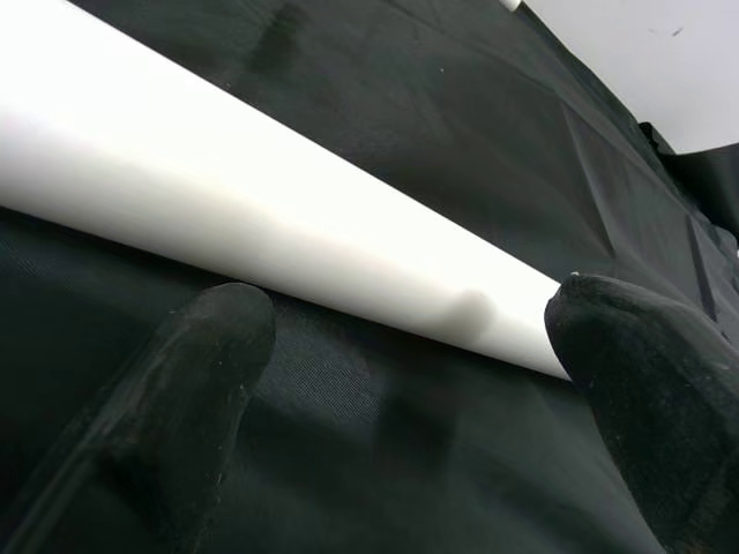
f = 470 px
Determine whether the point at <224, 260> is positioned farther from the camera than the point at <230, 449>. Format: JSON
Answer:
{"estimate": true}
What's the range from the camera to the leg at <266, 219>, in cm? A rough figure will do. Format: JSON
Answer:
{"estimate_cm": 10}
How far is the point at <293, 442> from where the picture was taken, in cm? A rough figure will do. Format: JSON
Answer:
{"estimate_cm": 11}
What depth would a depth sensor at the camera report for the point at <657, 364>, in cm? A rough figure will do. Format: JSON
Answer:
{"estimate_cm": 7}
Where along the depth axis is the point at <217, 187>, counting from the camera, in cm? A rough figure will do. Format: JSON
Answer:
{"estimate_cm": 9}
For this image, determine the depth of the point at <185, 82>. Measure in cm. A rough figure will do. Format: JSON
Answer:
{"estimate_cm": 9}
